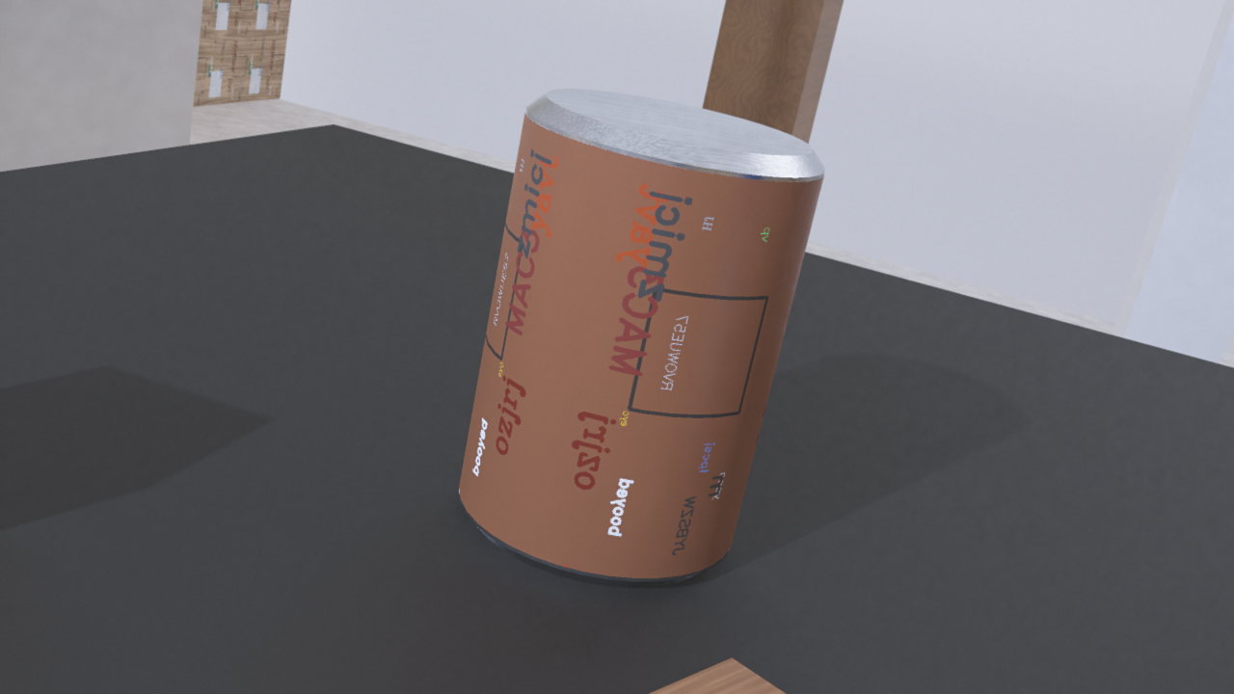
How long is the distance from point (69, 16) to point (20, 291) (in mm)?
357

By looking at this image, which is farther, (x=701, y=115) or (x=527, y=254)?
(x=701, y=115)

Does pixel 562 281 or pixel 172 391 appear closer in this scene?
pixel 562 281

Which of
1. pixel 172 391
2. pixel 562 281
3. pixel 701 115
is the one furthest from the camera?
pixel 172 391

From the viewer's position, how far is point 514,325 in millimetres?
305

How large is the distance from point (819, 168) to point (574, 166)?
0.060m

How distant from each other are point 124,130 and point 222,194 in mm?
242

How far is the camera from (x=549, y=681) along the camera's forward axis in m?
0.271

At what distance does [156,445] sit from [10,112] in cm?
44.4

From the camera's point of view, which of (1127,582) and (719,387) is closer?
(719,387)

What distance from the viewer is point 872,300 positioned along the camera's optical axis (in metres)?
0.646

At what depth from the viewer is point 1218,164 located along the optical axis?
136.5cm

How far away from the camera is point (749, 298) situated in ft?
0.966

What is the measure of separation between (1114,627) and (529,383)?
0.577 feet

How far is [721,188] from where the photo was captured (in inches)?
11.04

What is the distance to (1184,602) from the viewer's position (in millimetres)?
373

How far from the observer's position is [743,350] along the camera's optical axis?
0.300 m

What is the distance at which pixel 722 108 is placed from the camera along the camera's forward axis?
2.563 m

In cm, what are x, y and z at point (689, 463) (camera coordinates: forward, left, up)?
(30.4, -1.7, -2.7)

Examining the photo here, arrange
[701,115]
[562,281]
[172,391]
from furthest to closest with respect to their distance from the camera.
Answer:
[172,391] > [701,115] > [562,281]

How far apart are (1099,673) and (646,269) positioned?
15.6 cm

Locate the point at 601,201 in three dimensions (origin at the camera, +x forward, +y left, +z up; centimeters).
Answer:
(28.4, 0.4, 3.2)

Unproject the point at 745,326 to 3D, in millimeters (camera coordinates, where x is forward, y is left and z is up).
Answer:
(297, -30, 5)
